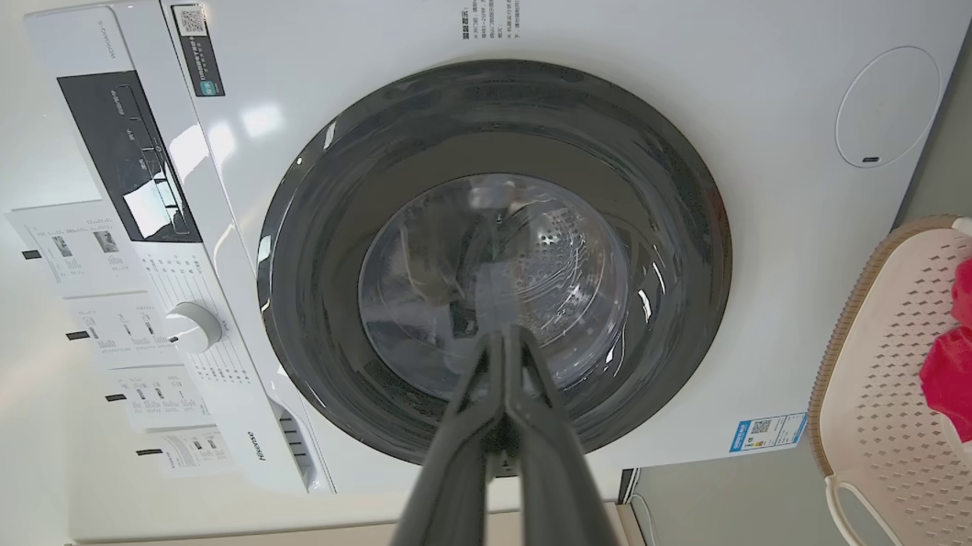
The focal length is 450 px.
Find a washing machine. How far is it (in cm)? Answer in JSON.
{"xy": [588, 157], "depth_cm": 37.9}
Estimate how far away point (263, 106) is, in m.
0.365
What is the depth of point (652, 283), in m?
0.461
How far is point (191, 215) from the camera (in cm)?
41.4
